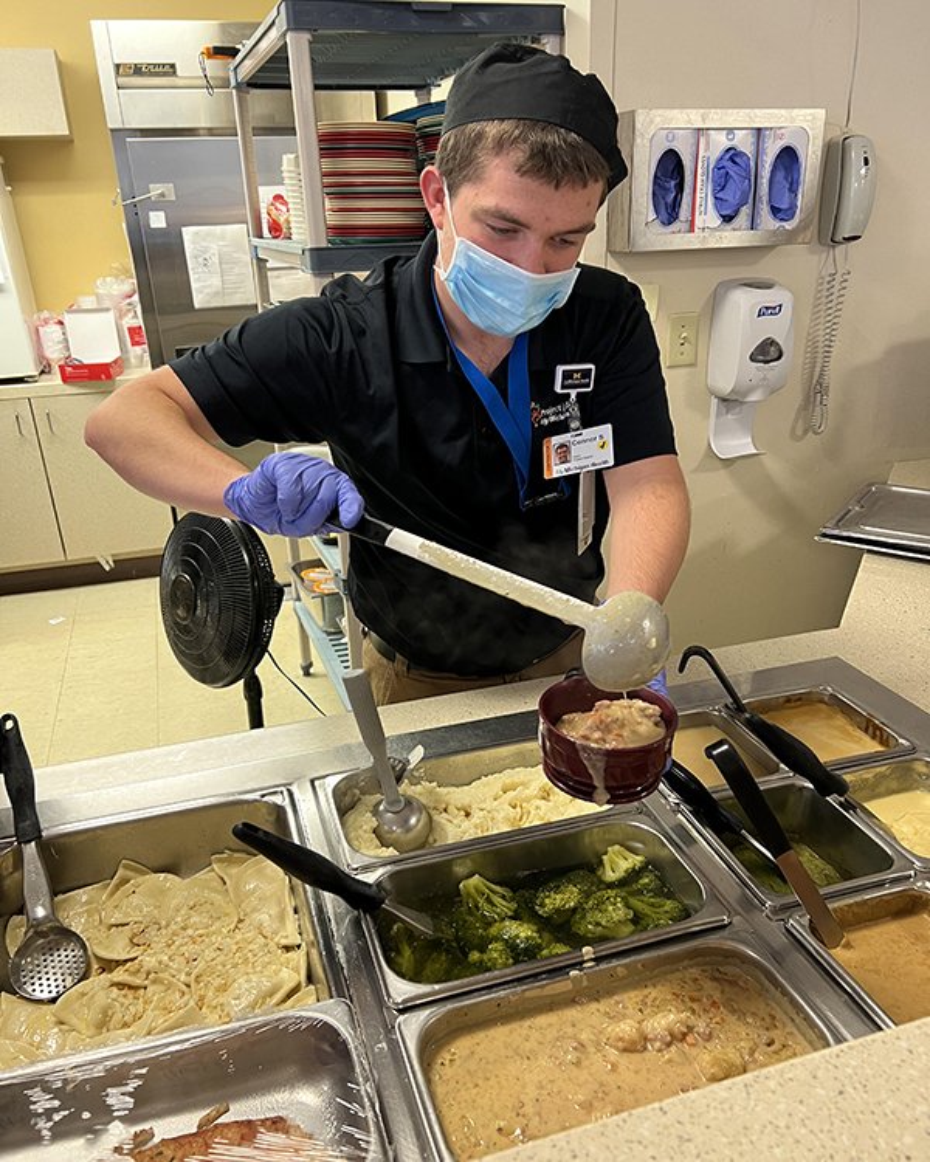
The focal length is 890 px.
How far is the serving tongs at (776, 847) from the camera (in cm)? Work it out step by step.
Endpoints: (715, 742), (839, 946)
Actual size: about 30.2 cm
Apparent size = sqrt((839 - 715)^2 + (946 - 742)^2) = 239 px
Distance from the camera = focal length * actual size / apparent size = 890 * 30.2 / 239 = 112.5 cm
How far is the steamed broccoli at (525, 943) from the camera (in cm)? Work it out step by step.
Endpoints: (498, 922), (540, 957)
Actual size: about 7.3 cm
Apparent size = sqrt((540 - 498)^2 + (957 - 922)^2) = 55 px
Distance from the camera = focal length * actual size / apparent size = 890 * 7.3 / 55 = 118.1 cm
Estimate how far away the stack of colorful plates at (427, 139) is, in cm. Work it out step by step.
Endpoints: (428, 116), (423, 169)
Actual size: about 13.8 cm
Apparent size = sqrt((428 - 423)^2 + (169 - 116)^2) = 53 px
Distance from the camera = focal length * actual size / apparent size = 890 * 13.8 / 53 = 231.7 cm
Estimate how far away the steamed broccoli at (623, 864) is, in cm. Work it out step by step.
Endpoints: (598, 865), (646, 864)
Actual size: about 7.1 cm
Apparent size = sqrt((646 - 598)^2 + (865 - 864)^2) = 48 px
Distance from the camera = focal length * actual size / apparent size = 890 * 7.1 / 48 = 131.6 cm
